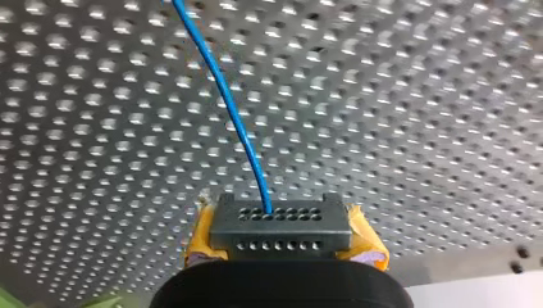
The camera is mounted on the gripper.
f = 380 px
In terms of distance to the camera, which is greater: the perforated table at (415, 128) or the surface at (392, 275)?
the surface at (392, 275)
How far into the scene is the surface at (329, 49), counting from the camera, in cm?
22.2 centimeters
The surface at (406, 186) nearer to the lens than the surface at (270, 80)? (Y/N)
N
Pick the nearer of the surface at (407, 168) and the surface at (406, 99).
the surface at (406, 99)
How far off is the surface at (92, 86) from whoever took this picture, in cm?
23.7 centimeters
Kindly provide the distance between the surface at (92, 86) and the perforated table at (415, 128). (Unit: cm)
21.1 centimeters
